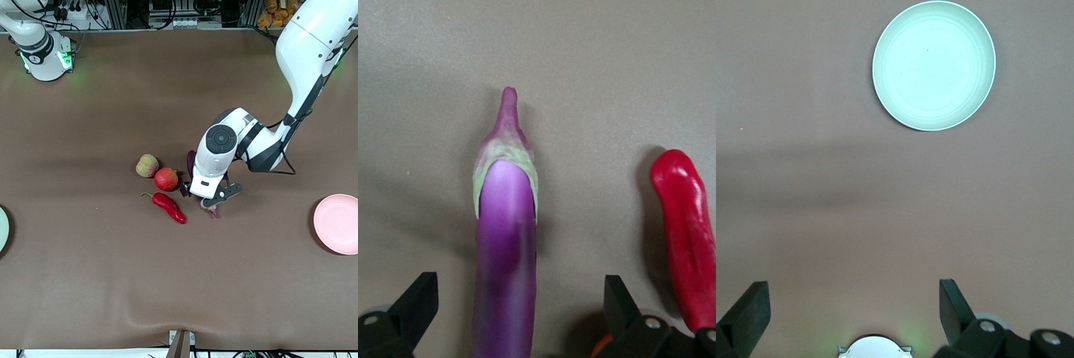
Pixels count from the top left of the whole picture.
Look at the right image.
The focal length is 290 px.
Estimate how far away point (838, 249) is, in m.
0.650
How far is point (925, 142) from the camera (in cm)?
58.3
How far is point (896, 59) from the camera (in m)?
0.540
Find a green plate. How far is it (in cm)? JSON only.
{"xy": [933, 66], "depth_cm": 54.3}
